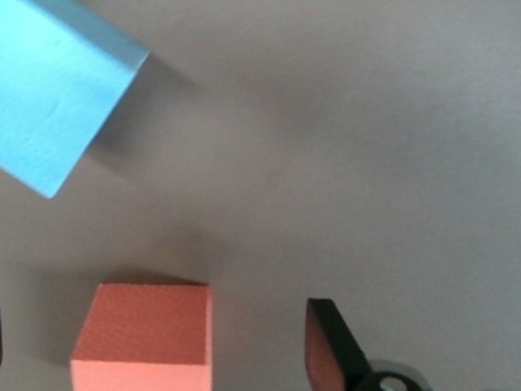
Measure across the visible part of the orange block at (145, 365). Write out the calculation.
True span ≈ 6.1 cm
Edges: (70, 365), (211, 365)
Span in the image = 211 − 70 = 141 px
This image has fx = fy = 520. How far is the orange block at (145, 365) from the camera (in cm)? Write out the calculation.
Depth = focal length × true span / span in the image = 520 × 6.1 / 141 = 22.5 cm
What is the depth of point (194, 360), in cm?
22.5
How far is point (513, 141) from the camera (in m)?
0.251
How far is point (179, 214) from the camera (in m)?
0.268
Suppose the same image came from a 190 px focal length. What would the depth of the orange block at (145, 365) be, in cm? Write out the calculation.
Depth = focal length × true span / span in the image = 190 × 6.1 / 141 = 8.2 cm
